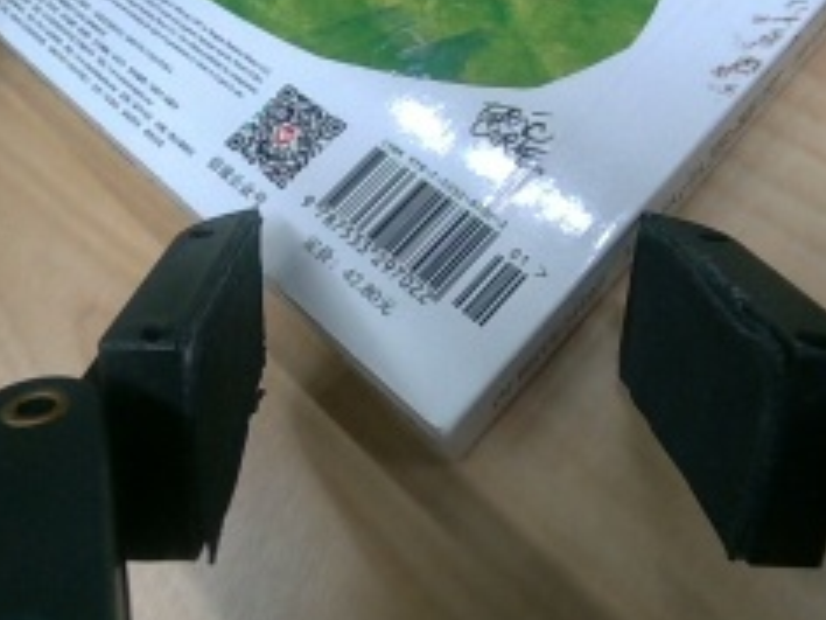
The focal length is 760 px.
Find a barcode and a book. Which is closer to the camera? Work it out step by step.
Barcode: at (418, 229), depth ≈ 9.8 cm
Book: at (425, 33), depth ≈ 12.7 cm
Depths: 9.8 < 12.7
Closer: barcode
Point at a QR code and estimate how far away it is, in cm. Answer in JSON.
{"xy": [281, 141], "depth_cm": 11.5}
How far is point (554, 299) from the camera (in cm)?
9.1
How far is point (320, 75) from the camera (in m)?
0.129
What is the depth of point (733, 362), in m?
0.072
